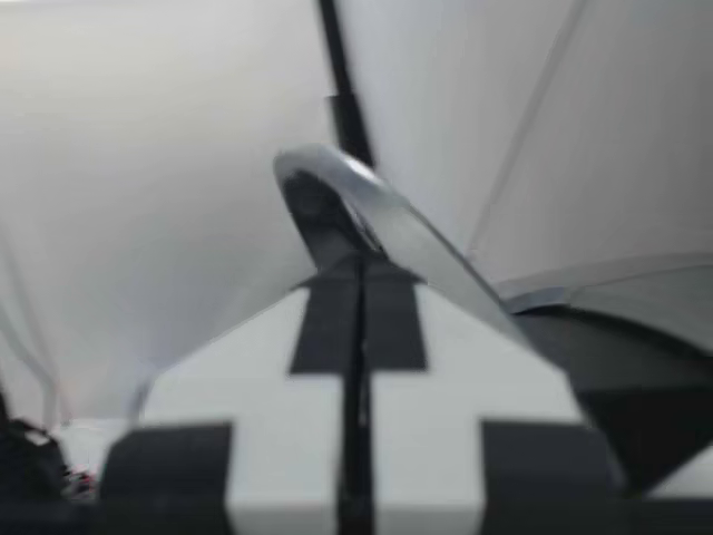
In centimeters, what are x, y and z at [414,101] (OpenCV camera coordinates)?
(5.4, -15.4, 62.4)

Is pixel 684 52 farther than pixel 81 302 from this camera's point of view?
No

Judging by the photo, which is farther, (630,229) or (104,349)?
(104,349)

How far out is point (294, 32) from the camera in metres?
0.726

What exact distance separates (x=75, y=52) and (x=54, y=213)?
0.184m

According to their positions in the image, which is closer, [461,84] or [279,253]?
[461,84]

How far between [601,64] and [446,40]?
16.6cm

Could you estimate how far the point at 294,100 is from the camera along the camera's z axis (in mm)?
753

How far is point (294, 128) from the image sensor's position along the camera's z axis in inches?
30.14

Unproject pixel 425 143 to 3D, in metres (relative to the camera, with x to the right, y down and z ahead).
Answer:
(0.064, -0.120, 0.633)

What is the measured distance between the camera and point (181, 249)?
82.8 cm

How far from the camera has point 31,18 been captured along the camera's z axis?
72.2cm

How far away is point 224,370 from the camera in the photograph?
0.075 meters

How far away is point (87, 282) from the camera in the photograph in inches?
33.45

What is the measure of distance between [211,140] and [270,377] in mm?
730

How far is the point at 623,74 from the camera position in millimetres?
391

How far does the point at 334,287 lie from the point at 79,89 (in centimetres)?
74.1
